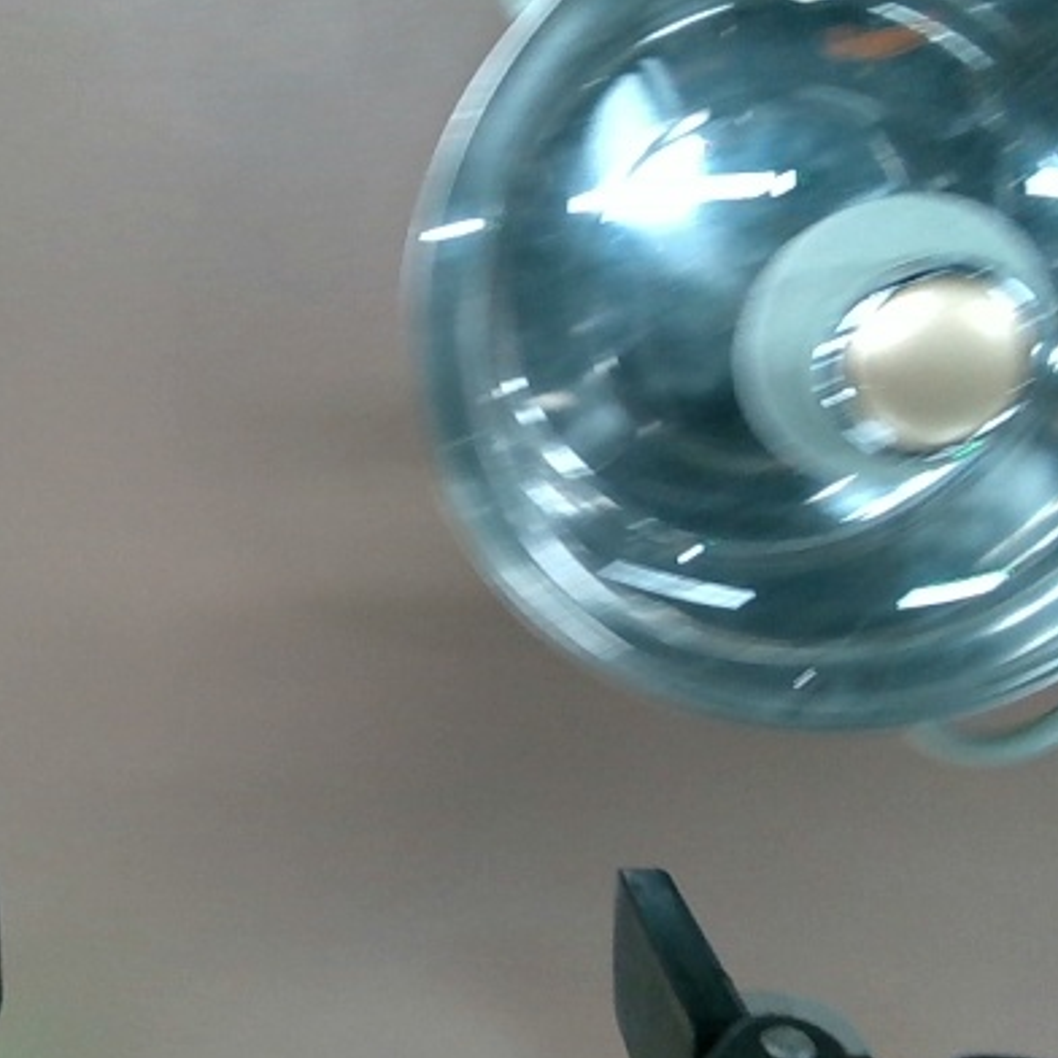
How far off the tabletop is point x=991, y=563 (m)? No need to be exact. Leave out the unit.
0.12

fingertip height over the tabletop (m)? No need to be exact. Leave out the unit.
0.29

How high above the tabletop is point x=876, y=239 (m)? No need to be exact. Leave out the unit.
0.17

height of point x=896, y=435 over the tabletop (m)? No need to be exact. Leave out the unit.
0.20

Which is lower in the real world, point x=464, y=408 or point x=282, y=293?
point x=282, y=293

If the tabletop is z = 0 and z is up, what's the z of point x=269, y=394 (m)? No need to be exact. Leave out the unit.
0.00

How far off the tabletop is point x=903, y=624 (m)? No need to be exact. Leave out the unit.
0.13

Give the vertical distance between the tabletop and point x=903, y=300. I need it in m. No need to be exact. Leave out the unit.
0.19

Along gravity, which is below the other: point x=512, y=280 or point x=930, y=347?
point x=512, y=280

